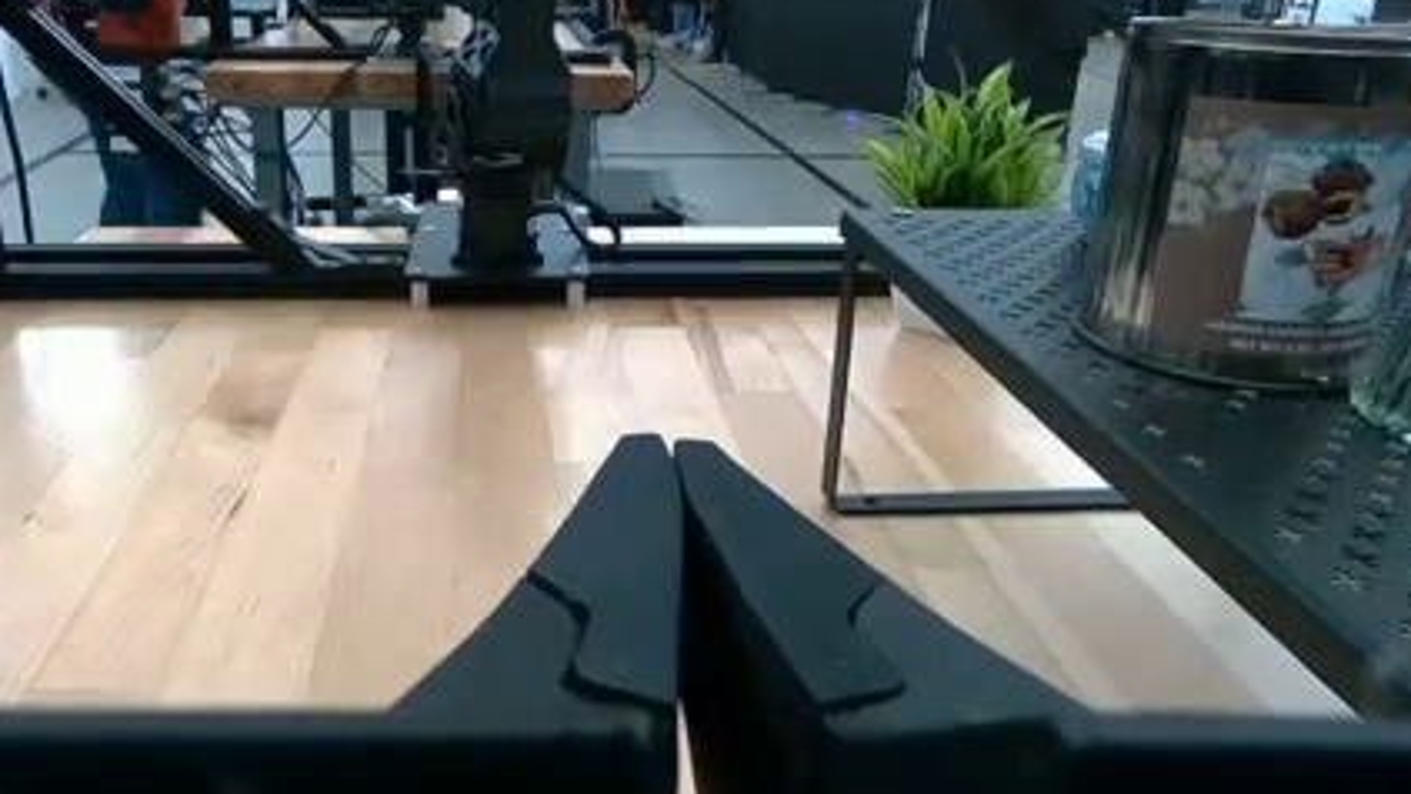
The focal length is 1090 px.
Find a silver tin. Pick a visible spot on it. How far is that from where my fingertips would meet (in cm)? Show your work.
Where the fingertips would meet: at (681, 498), depth ≈ 10.9 cm
Silver tin: at (1272, 115), depth ≈ 26.1 cm
Forward = object depth - fingertip depth = 26.1 - 10.9 = 15.2 cm
Right of the fingertips ≈ 15.9 cm
Down from the fingertips ≈ -6.7 cm
Distance = sqrt(forward^2 + right^2 + down^2) = sqrt(15.2^2 + 15.9^2 + (-6.7)^2) = 23.0 cm
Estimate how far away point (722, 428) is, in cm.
57.4
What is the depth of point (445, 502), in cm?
49.5
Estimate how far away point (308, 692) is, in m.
0.37
